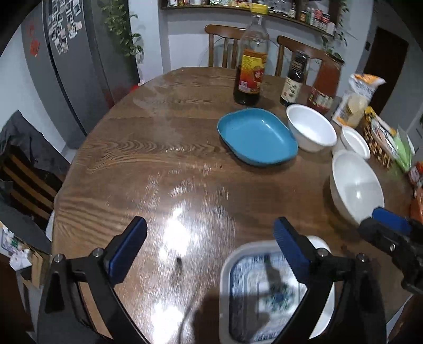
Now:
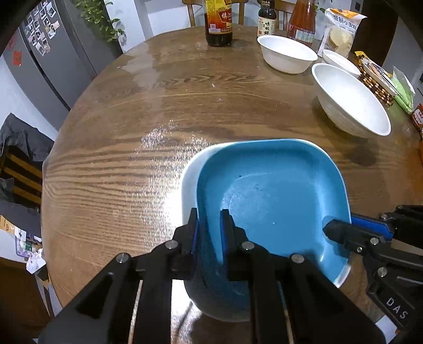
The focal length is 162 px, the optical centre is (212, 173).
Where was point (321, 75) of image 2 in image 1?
[338, 164]
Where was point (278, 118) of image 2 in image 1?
[294, 206]
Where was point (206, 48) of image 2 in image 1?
[231, 102]
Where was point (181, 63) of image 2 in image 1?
[206, 120]
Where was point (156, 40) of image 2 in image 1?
[179, 77]
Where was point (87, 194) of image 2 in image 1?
hidden
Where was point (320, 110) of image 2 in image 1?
[329, 194]
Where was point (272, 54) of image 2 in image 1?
[297, 133]
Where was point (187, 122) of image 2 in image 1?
[215, 205]
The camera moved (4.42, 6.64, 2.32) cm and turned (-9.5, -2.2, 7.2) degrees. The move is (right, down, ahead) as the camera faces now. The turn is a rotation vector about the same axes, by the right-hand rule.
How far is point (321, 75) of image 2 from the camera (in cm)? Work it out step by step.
Match in image 1: (338, 164)
Lens distortion: too large to triangulate
Depth ≈ 16.3 cm
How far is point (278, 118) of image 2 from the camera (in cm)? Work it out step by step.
Match in image 1: (294, 206)
Lens distortion: too large to triangulate
Depth ≈ 18.2 cm
